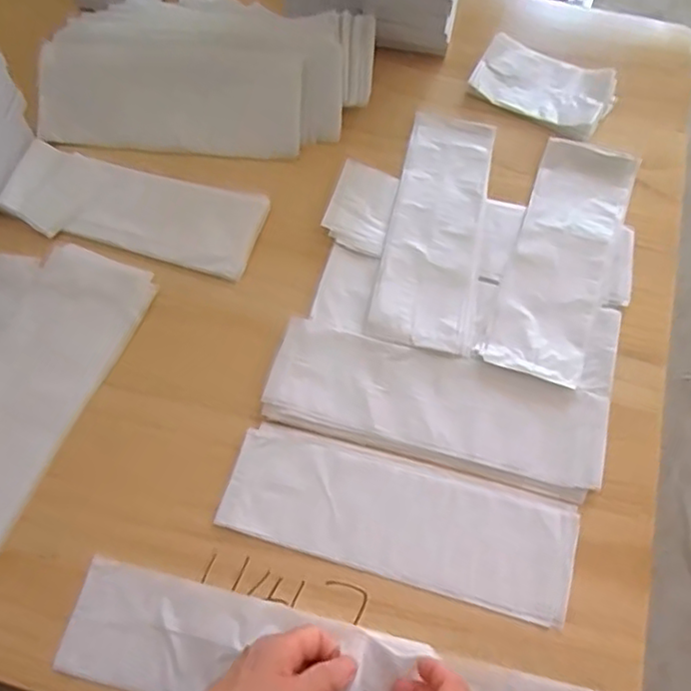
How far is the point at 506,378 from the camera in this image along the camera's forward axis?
520mm

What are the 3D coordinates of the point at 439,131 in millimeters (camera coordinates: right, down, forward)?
(89, -203, 617)

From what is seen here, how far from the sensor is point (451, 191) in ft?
1.936

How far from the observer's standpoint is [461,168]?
0.602 m

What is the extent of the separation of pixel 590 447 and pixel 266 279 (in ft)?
0.976

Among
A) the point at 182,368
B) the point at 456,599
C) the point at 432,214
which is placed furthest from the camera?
the point at 432,214

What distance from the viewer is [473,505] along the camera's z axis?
18.98 inches

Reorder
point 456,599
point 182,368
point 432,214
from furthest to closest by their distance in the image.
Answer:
point 432,214, point 182,368, point 456,599

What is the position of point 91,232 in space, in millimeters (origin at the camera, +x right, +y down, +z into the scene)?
(-219, -98, 562)

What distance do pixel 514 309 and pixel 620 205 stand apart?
14.8 cm

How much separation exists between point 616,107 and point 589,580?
0.441 metres

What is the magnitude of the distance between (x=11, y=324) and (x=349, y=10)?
418 millimetres

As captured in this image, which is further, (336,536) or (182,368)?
(182,368)

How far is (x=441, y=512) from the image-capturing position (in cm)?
48.0

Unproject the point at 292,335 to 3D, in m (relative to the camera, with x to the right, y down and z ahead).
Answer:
(-0.044, -0.009, 0.533)

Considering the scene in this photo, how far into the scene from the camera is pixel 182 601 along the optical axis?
455 mm

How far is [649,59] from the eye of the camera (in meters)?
0.643

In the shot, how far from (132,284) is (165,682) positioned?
12.01 inches

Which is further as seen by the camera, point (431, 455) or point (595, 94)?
point (595, 94)

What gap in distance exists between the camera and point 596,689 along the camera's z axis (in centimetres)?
43.0

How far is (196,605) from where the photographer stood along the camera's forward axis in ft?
1.485

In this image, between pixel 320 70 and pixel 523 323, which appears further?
pixel 320 70

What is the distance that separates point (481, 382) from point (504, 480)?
0.078 m
